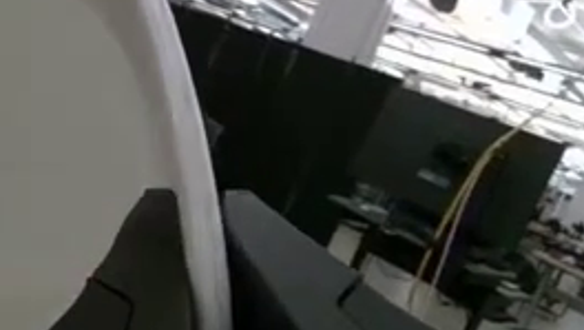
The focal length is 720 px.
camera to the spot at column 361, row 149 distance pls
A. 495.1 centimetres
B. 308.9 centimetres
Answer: B.
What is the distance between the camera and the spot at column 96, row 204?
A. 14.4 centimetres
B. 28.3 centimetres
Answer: A.
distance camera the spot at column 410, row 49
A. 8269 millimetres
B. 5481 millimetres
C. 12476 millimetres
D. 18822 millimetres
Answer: B.
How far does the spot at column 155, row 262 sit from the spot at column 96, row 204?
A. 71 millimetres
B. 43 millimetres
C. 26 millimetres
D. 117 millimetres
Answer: A.
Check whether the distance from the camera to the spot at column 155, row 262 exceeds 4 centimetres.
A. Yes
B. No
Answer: A.
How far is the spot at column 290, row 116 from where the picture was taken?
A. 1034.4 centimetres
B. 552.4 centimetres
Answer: B.
